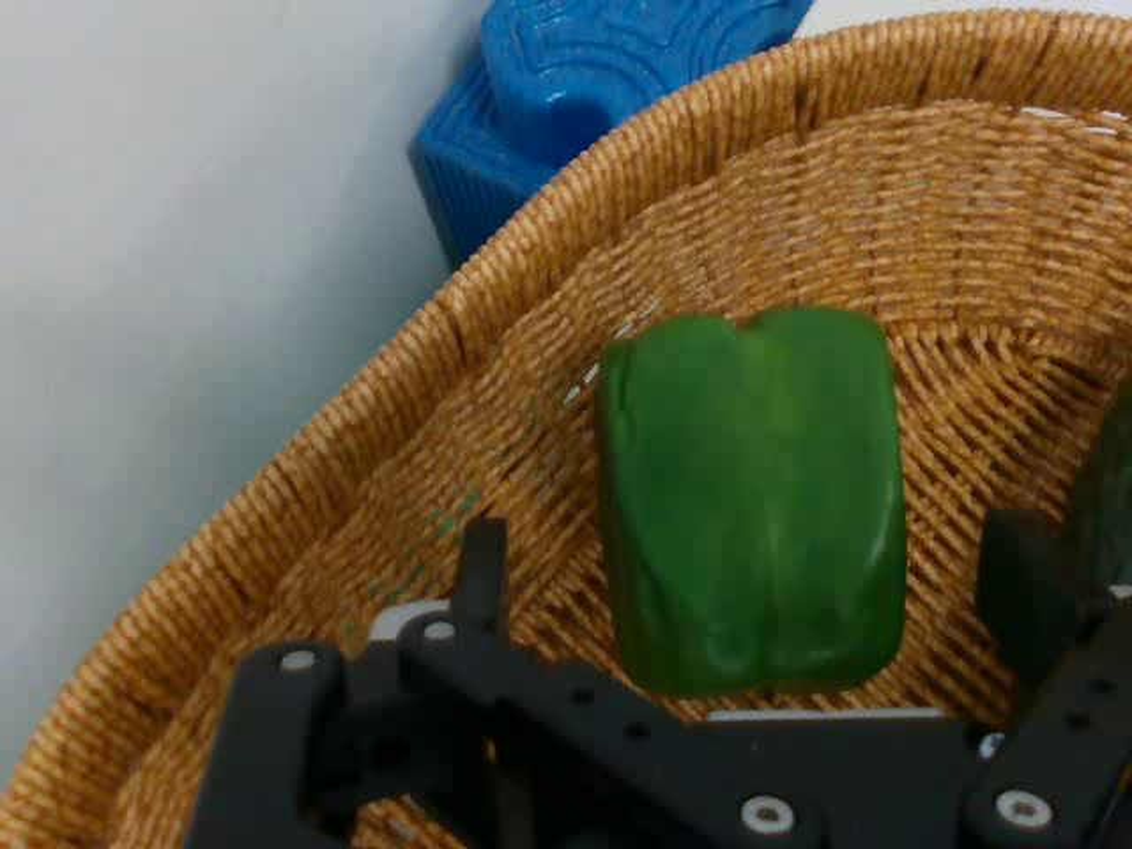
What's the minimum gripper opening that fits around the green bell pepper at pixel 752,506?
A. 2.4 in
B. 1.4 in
A
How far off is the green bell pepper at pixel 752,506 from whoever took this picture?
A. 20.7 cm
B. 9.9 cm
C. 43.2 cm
A
